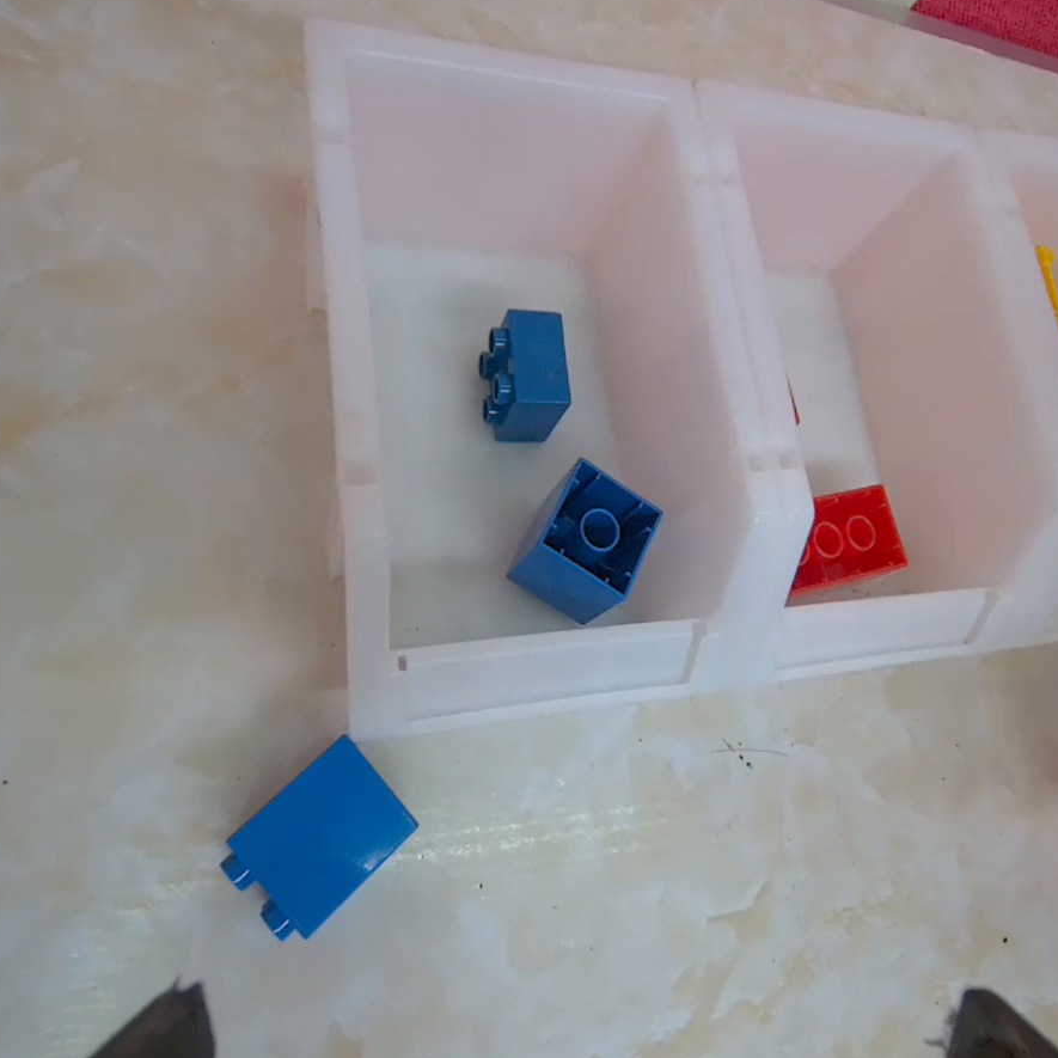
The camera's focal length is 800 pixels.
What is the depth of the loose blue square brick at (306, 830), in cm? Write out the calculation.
Real size ≈ 3.1 cm
Edge pixels: (276, 797), (358, 887)
Size in pixels = √((358 - 276)² + (887 - 797)²) = 122 px
Distance = focal length · real size / size in pixels = 800 · 3.1 / 122 = 20.3 cm
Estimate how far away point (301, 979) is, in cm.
23.1
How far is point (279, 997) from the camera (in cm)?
22.8
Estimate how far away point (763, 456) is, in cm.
23.3
